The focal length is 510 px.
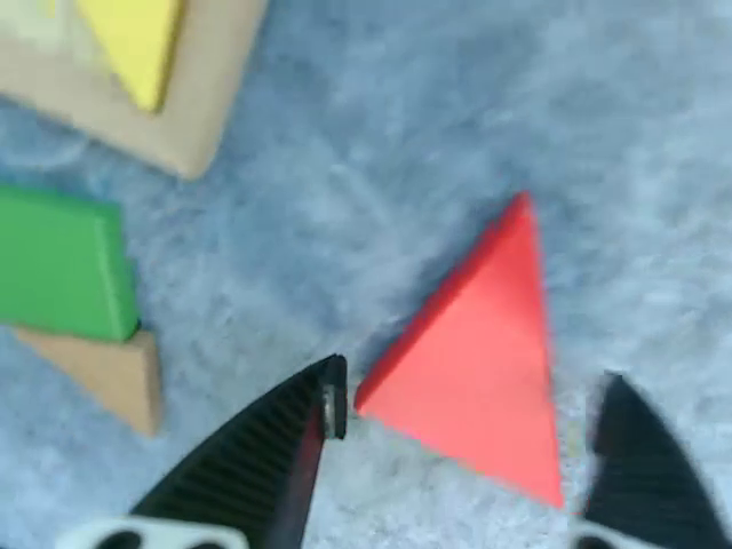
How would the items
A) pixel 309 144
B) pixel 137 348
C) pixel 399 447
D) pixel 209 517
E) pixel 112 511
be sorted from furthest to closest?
pixel 112 511
pixel 399 447
pixel 137 348
pixel 309 144
pixel 209 517

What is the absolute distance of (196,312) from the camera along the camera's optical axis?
129 mm

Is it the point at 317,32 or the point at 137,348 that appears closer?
the point at 317,32

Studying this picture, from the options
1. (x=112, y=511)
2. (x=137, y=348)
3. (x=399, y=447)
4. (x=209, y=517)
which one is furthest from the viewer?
(x=112, y=511)

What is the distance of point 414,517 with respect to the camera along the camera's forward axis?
0.167 meters

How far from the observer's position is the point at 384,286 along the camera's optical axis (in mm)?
119

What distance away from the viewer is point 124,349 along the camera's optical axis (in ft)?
0.412

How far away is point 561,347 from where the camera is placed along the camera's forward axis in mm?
124

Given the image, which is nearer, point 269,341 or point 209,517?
point 209,517

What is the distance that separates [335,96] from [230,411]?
0.094 metres

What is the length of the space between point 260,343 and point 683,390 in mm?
106

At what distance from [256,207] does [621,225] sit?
7.6cm

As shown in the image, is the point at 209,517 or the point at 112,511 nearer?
the point at 209,517

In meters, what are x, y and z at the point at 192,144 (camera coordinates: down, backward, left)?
(-0.024, -0.096, 0.035)

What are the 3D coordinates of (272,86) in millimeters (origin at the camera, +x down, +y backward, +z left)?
(-36, -98, 20)

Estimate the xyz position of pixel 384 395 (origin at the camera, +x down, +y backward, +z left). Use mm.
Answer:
(29, -123, -1)

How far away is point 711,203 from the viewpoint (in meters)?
0.102

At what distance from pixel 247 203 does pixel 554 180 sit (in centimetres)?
6.4

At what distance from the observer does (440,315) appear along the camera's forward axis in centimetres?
11.0

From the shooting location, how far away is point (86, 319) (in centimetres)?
12.0

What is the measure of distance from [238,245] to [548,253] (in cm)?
6.9

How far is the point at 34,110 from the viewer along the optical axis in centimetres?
10.4
